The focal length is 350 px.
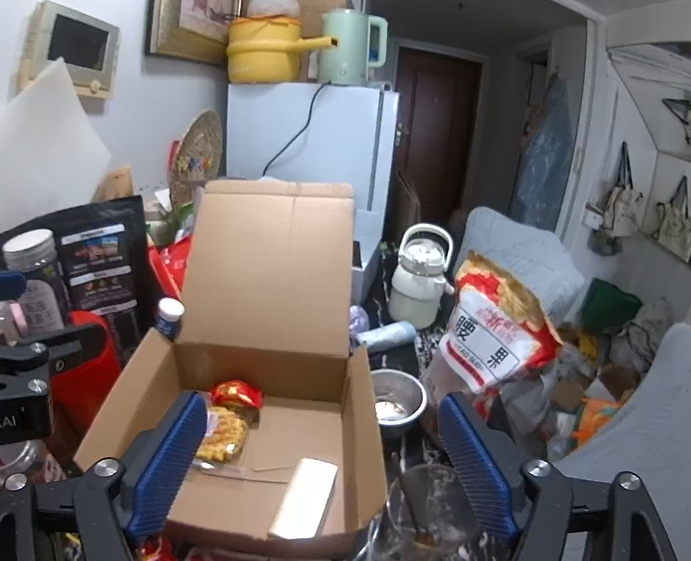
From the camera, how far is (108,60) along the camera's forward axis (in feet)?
1.483

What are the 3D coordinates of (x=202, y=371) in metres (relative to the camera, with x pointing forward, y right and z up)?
(0.440, -0.194, -0.122)

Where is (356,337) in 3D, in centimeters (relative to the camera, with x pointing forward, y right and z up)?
(57.2, 1.8, -9.3)

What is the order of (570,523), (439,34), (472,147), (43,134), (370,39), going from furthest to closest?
(472,147) → (439,34) → (370,39) → (43,134) → (570,523)

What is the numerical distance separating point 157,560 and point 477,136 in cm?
399.8

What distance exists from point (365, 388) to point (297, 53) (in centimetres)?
96.0

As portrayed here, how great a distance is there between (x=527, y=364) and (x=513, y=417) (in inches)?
55.31

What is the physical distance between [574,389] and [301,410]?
1.392 m

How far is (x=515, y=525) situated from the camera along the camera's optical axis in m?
0.063

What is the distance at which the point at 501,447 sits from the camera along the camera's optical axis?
0.290 ft

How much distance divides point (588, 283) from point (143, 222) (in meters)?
2.249

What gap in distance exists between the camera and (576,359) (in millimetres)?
1617

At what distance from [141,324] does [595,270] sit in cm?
224.6

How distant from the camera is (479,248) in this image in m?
0.850

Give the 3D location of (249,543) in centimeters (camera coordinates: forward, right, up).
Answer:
(23.3, -8.0, -22.7)

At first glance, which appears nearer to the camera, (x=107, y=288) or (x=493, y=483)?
(x=493, y=483)

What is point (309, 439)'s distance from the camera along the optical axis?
41.4 cm

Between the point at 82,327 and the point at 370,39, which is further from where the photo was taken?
the point at 370,39

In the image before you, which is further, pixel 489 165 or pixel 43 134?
pixel 489 165

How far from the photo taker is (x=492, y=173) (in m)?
3.134

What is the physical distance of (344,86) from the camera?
902mm

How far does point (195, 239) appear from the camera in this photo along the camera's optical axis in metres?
0.467

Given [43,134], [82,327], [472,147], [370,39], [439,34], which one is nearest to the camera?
[82,327]
